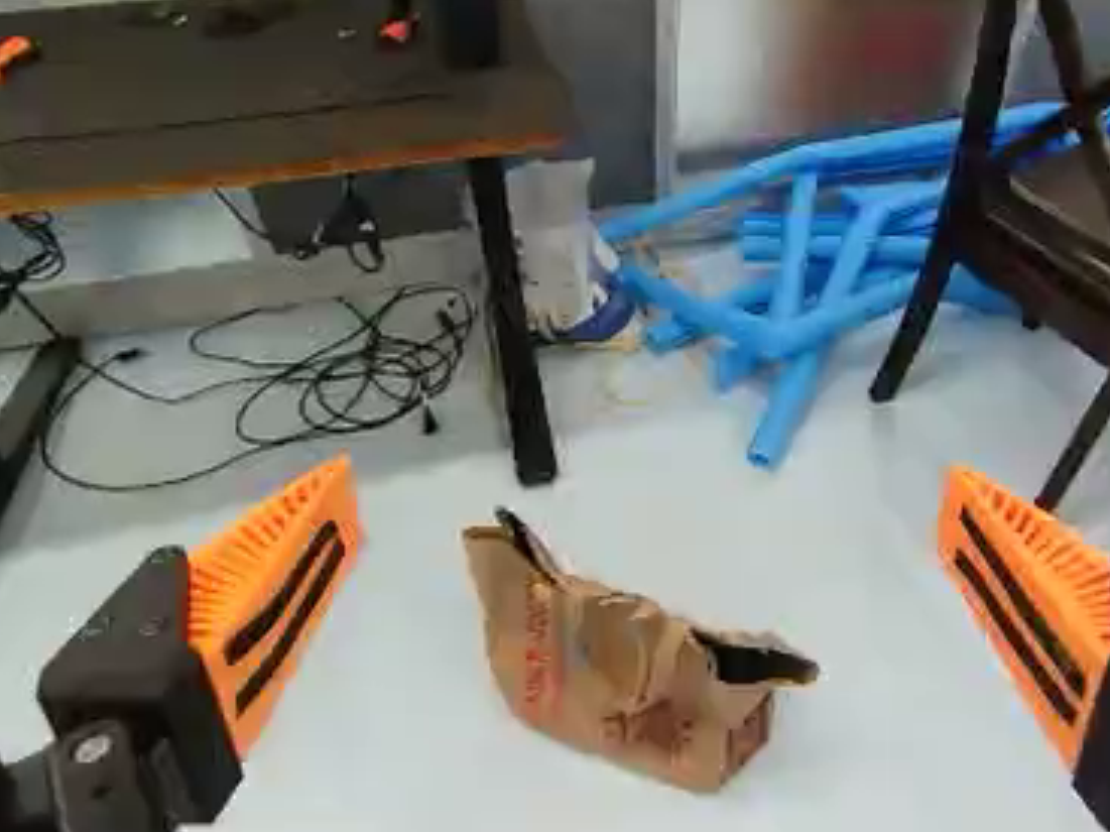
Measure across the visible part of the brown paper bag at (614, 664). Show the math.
Physical span ≈ 37.2 cm
Endpoints: (482, 603), (767, 735)
Apparent span = √((767 − 482)² + (735 − 603)²) = 314 px
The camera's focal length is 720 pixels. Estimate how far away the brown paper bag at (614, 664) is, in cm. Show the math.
Depth = focal length × physical span / apparent span = 720 × 37.2 / 314 = 85.3 cm
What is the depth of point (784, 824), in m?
0.854
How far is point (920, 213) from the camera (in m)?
1.582
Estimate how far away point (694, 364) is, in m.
1.442
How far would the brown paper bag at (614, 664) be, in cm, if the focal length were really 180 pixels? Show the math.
Depth = focal length × physical span / apparent span = 180 × 37.2 / 314 = 21.3 cm
